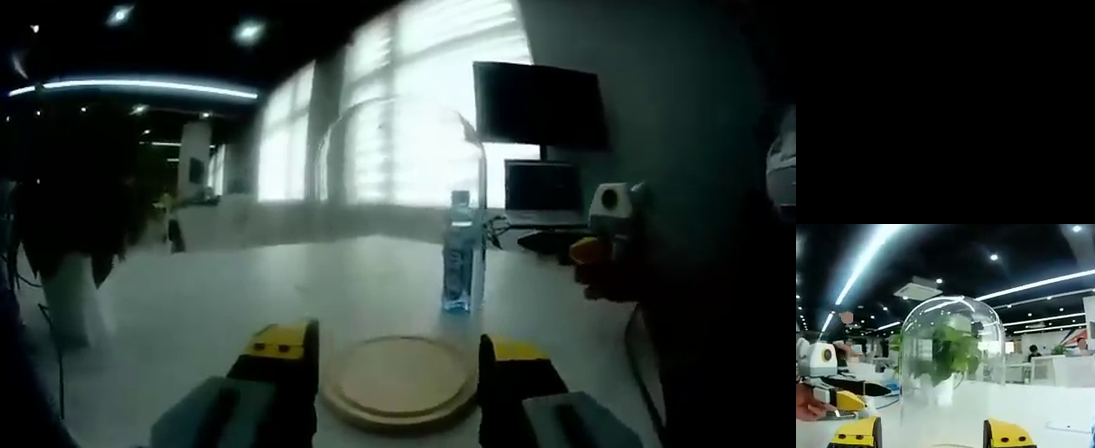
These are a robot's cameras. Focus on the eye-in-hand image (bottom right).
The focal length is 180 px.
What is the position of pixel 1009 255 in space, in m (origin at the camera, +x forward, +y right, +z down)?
(3.039, 1.215, -1.487)

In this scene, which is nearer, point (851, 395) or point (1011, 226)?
point (851, 395)

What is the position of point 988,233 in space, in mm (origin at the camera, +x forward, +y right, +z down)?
(2573, 723, -1638)

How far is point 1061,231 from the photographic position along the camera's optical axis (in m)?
2.210

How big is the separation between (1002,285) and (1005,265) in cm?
76.8

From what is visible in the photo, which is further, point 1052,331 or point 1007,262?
point 1052,331

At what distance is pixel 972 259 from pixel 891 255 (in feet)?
5.047

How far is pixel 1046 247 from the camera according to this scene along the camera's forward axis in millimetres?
2669

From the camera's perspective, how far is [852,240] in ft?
8.213

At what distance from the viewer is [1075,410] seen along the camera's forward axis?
1.514 feet

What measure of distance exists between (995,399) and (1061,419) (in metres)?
0.357

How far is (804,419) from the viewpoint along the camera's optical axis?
252mm

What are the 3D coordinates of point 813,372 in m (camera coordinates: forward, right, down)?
(0.266, -0.238, 0.068)

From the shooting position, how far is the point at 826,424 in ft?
1.194

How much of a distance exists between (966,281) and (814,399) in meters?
4.054

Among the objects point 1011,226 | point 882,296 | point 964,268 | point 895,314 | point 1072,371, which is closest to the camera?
point 1072,371

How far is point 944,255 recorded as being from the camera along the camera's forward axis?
3.167 metres

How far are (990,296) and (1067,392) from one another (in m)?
3.963

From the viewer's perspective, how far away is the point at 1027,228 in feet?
7.666

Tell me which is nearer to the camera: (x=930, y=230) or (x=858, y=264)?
(x=930, y=230)

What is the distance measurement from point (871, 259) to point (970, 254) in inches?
74.85

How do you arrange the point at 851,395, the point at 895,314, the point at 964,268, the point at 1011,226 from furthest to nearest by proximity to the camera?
the point at 895,314 → the point at 964,268 → the point at 1011,226 → the point at 851,395

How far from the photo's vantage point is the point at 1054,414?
469 mm
